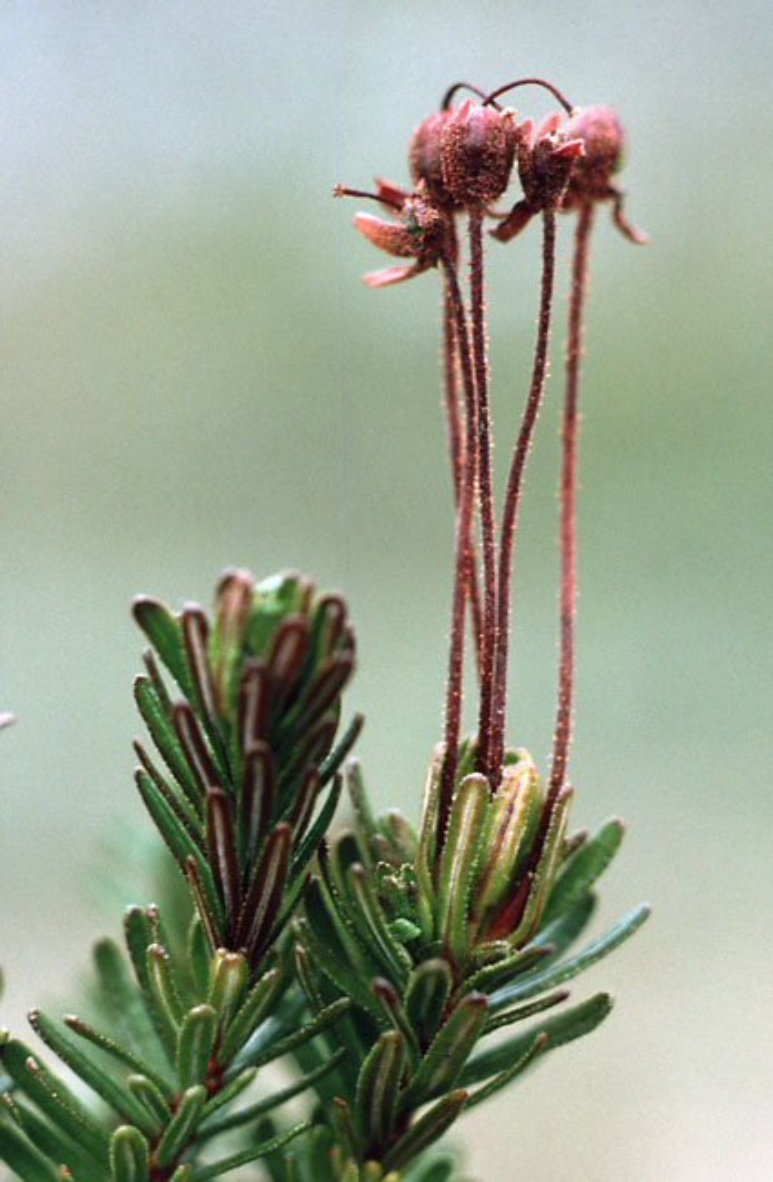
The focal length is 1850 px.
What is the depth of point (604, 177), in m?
0.081
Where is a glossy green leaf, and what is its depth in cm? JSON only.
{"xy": [461, 862], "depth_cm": 7.4}
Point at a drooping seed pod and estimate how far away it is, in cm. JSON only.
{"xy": [477, 153], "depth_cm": 7.3}
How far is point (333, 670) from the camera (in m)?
0.066
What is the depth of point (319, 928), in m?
0.078
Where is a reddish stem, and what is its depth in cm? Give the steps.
Position in the image: (568, 502)
Edges: (546, 813), (590, 202)
Size in the image = sqrt((590 - 546)^2 + (813 - 202)^2) = 613 px
Actual size: about 2.7 cm
Distance = focal length * actual size / size in the image = 1850 * 2.7 / 613 = 8.1 cm
